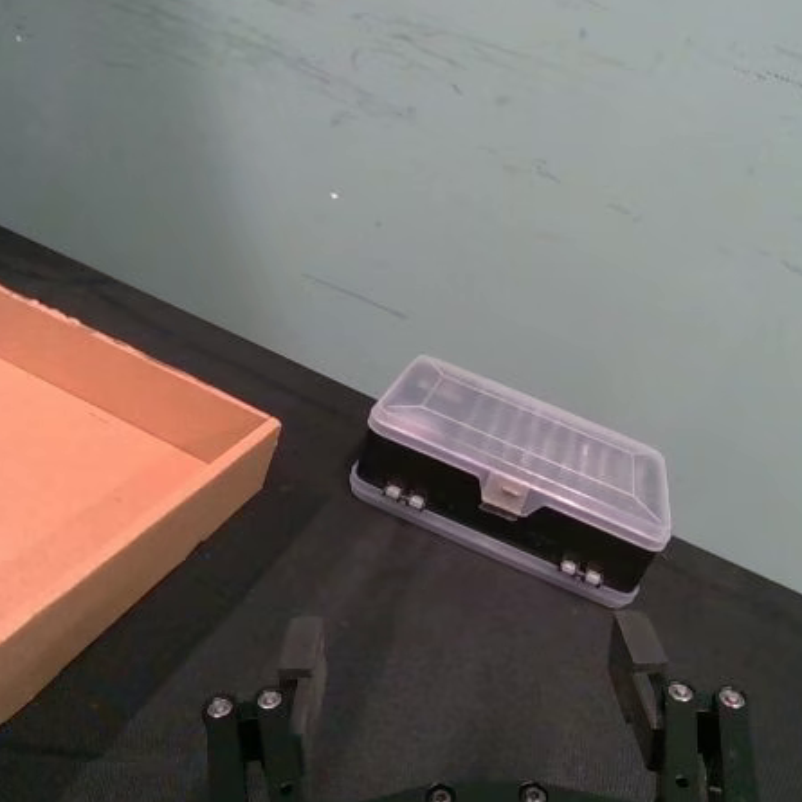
Prompt: Can you estimate how long the box at (501, 473) is? Tell me briefly.
Response: Around 15.0 cm long.

